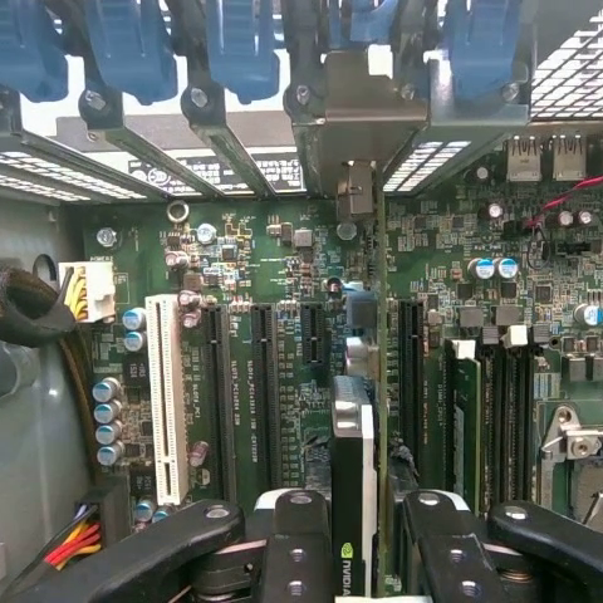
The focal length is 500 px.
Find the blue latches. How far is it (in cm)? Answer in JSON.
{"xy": [231, 44], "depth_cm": 8.3}
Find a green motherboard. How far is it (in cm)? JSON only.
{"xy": [269, 259], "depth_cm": 20.8}
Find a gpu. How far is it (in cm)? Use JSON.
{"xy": [354, 434], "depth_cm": 12.8}
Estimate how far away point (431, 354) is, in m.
0.21
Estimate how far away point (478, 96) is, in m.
0.10
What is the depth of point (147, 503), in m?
0.21
